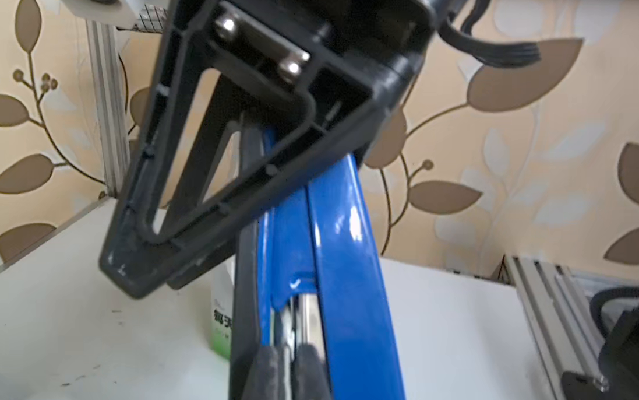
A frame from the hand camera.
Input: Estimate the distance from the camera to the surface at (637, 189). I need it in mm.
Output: approximately 591 mm
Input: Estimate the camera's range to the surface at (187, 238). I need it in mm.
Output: approximately 111 mm
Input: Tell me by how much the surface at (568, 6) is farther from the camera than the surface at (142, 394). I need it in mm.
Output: approximately 108 mm
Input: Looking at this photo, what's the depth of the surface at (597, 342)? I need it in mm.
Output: approximately 528 mm
